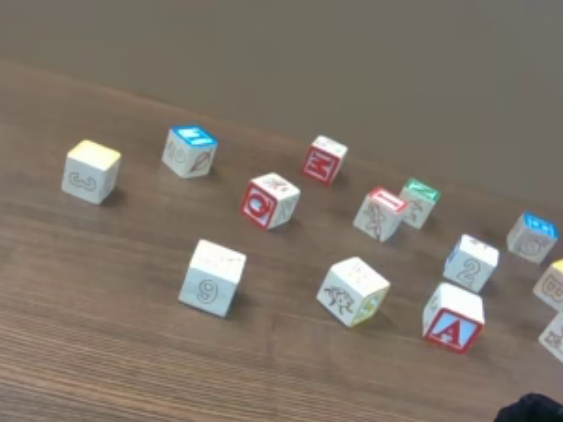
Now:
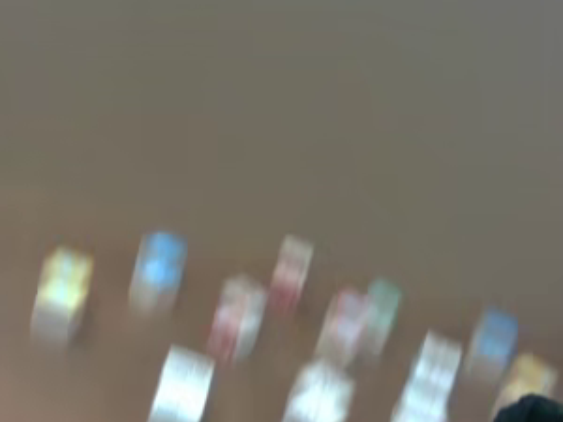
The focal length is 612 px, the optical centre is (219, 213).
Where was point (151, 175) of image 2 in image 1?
[182, 62]
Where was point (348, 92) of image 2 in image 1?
out of view
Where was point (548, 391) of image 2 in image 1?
out of view
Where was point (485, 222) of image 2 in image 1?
[529, 120]
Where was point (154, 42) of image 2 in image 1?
out of view
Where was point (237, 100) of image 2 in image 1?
out of view
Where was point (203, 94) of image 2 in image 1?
out of view
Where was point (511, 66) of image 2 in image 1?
out of view
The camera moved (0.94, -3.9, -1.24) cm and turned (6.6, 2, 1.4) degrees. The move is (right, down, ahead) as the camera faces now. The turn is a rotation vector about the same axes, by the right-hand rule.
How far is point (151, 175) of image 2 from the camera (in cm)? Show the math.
Match in image 1: (182, 62)
Lens distortion: small
With the camera's turn undone = (182, 62) rotated by (-6.6, -2, -1.4) degrees = (159, 136)
Disparity in y = 136 - 175 = -39 px
Pixels from centre = 136 - 213 = -77 px
Depth = (focal length · move down - pixels from centre · move ahead) / disparity = (612 · (-3.9) - (-77) · (-1.24)) / (-39) = (-2386.8 - 95.48) / (-39) = -2482.28 / (-39) = 63.6 cm
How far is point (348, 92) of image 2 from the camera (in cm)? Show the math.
Match in image 1: out of view, so can't triangulate
Depth by eye ≈ 59.5 cm
